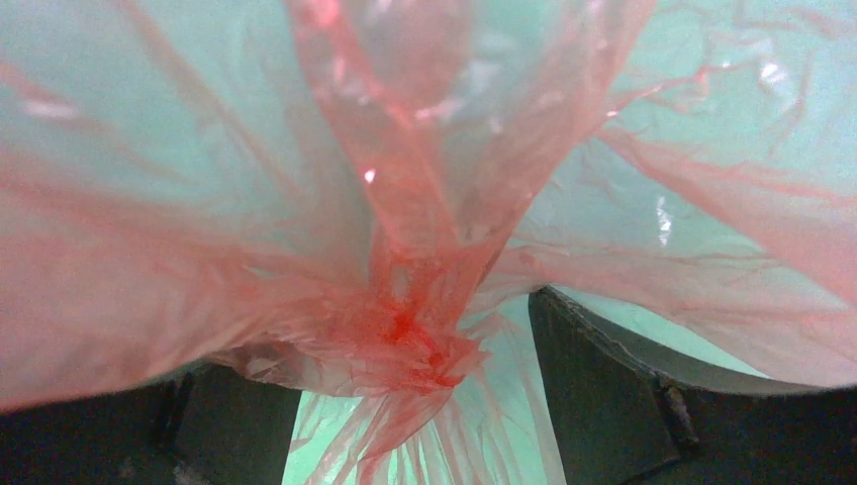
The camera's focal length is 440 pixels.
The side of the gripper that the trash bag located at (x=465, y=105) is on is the right.
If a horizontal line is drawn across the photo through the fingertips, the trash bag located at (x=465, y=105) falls above it.
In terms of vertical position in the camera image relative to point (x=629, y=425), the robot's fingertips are further up.
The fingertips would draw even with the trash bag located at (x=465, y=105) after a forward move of 2 in.
